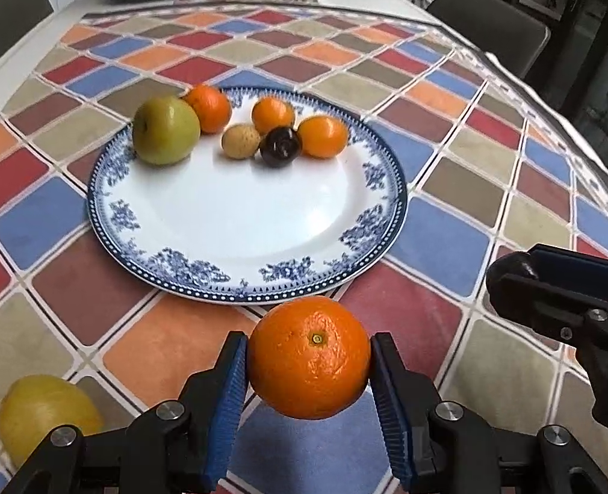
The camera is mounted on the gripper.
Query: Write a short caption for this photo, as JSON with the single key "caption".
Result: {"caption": "A gripper holds an orange fruit above a colorful checkered table, near a plate of assorted fruit."}
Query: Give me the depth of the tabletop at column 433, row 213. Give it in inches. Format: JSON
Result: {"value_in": 10.0}
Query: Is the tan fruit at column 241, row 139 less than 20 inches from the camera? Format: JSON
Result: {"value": true}
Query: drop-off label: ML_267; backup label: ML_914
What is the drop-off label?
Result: ML_267
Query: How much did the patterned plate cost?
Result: I can't tell the plate's price from the photo.
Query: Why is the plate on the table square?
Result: The plate isn't square; it is rounded.
